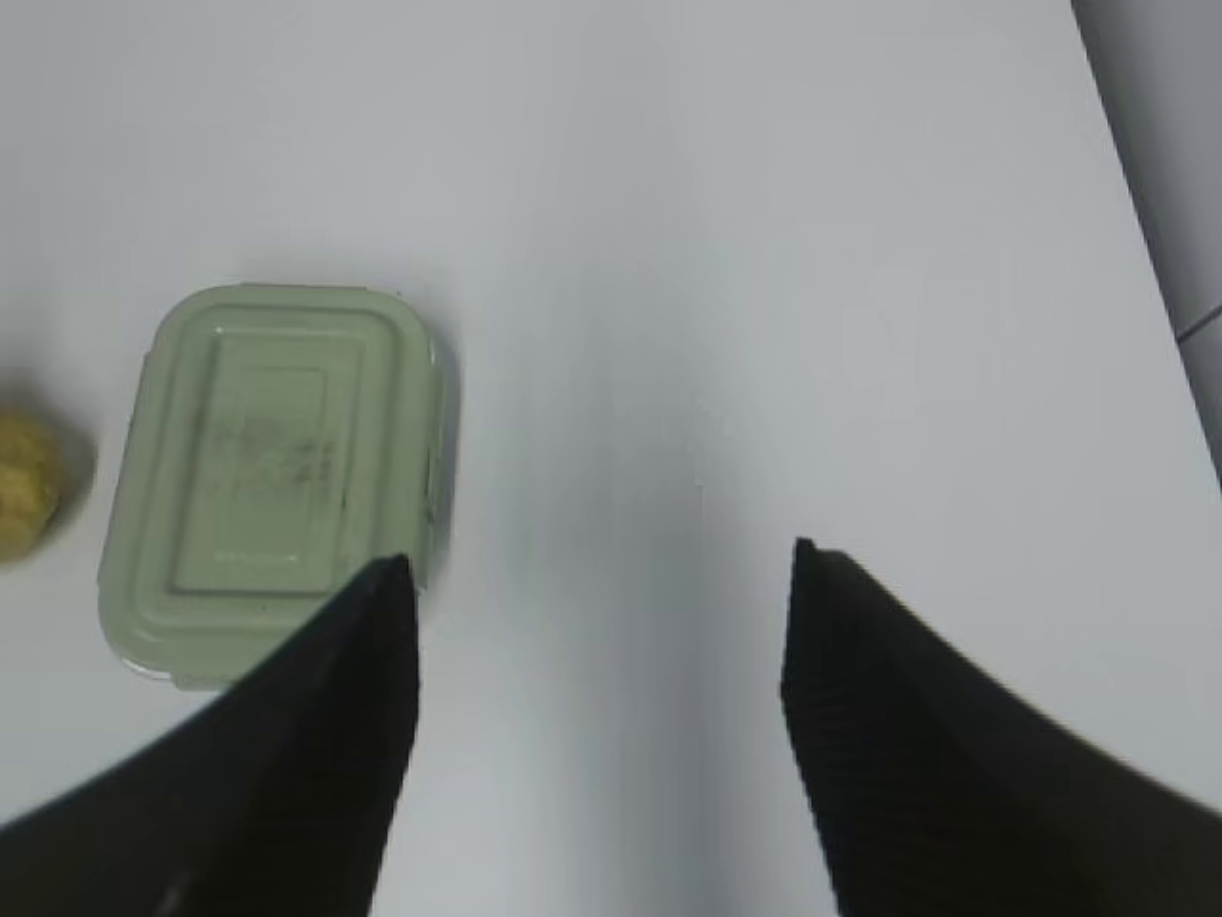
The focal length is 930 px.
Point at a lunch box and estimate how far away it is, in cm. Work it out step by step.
Position in the image: (277, 480)
Edges: (122, 456), (449, 525)
Span in pixels = √((449 − 122)² + (525 − 456)²) = 334 px
True span ≈ 11.9 cm
Depth = focal length × true span / span in pixels = 930 × 11.9 / 334 = 33.1 cm
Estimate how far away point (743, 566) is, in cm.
37.9
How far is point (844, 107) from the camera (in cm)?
46.5
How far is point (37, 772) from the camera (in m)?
0.334
